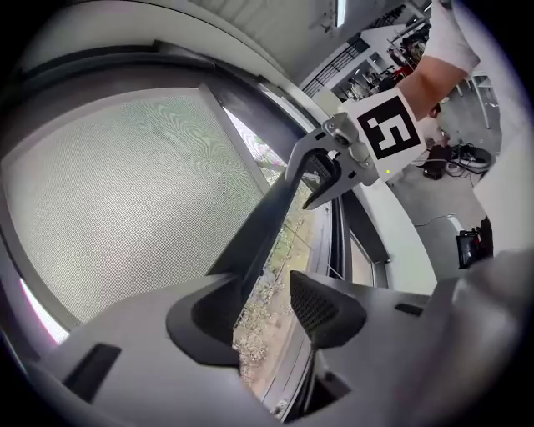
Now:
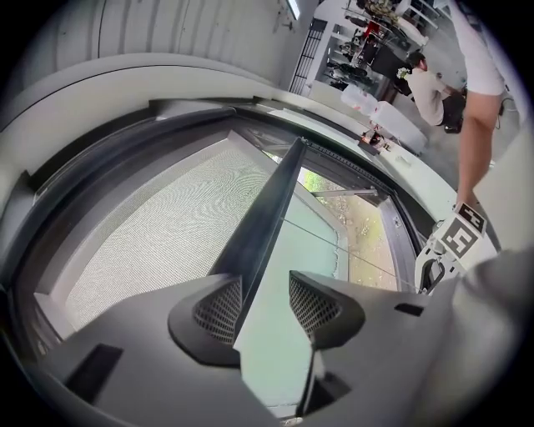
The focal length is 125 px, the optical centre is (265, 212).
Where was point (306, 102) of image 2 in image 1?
[308, 101]
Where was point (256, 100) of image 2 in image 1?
[260, 79]
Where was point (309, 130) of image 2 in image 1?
[269, 99]
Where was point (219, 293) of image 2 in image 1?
on the gripper
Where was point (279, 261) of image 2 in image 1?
[186, 200]
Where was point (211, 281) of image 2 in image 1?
on the gripper
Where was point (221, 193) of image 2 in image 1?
[160, 123]
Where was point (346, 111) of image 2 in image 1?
hidden
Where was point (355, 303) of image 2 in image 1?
on the gripper
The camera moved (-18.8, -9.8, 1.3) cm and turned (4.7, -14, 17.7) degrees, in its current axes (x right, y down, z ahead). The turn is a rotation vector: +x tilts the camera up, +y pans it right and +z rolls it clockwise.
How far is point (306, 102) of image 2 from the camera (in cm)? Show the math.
Same point in image 1: (308, 101)
Lens distortion: too large to triangulate
Depth by eye ≈ 208.9 cm
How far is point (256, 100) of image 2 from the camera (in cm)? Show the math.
Same point in image 1: (260, 79)
Lens distortion: too large to triangulate
Depth by eye ≈ 169.3 cm
